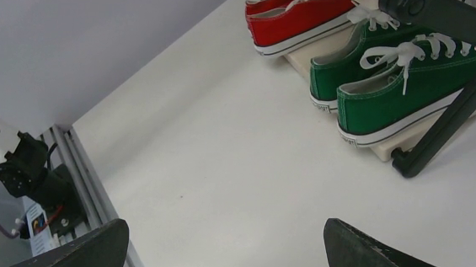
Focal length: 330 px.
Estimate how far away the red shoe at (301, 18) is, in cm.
53.8
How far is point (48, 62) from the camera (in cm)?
78.6
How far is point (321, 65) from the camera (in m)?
0.412
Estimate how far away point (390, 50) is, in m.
0.368
